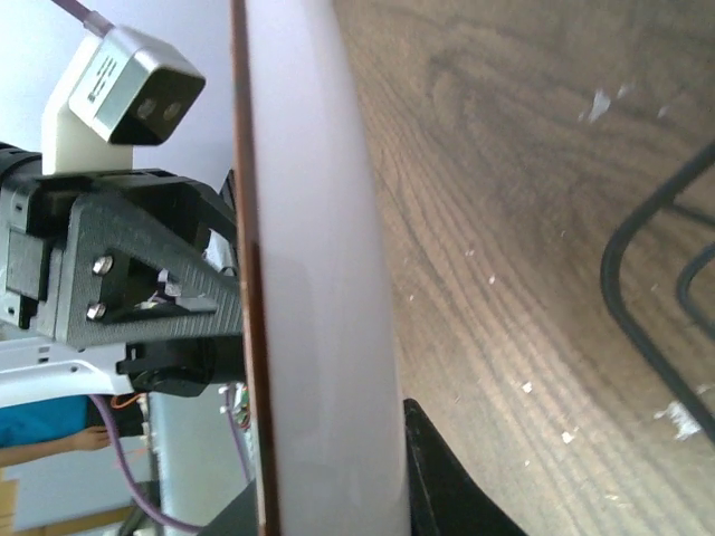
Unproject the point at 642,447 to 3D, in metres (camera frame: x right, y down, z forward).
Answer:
(0.136, 0.085, 0.204)

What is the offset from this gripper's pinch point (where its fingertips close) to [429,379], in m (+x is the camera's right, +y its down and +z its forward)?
(0.052, 0.046, 0.218)

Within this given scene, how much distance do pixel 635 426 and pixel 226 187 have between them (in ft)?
2.037

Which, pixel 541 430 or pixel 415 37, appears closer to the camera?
pixel 541 430

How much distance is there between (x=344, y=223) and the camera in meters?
0.056

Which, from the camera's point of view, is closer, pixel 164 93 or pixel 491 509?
pixel 491 509

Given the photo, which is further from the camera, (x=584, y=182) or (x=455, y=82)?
(x=455, y=82)

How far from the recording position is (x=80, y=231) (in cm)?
16.6

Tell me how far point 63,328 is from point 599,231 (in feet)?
0.848

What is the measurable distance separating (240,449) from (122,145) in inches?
17.79

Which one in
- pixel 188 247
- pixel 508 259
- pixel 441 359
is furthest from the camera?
pixel 441 359

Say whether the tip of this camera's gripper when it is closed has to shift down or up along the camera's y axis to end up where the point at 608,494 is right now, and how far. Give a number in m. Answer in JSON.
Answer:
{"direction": "down", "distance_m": 0.078}

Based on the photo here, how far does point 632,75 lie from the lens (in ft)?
0.737

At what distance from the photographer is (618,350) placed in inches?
8.55

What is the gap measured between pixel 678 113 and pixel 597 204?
0.177ft

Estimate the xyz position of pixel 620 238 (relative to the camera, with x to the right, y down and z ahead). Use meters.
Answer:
(0.136, -0.015, 0.221)

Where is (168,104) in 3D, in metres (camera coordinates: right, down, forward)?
(-0.085, -0.074, 0.197)

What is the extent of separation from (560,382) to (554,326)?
0.031m

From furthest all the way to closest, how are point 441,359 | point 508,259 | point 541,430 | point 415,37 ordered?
1. point 415,37
2. point 441,359
3. point 508,259
4. point 541,430

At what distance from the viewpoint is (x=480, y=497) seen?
2.20 inches

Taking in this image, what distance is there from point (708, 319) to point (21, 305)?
0.292m

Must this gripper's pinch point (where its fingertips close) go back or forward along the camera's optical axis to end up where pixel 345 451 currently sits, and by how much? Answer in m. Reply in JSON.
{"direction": "back", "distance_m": 0.042}

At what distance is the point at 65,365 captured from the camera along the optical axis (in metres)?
0.389

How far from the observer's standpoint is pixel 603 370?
0.727 ft

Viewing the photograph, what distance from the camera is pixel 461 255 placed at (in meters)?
0.302

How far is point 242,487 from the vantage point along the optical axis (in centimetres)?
53.0

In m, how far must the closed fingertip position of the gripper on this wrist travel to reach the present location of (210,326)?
0.109
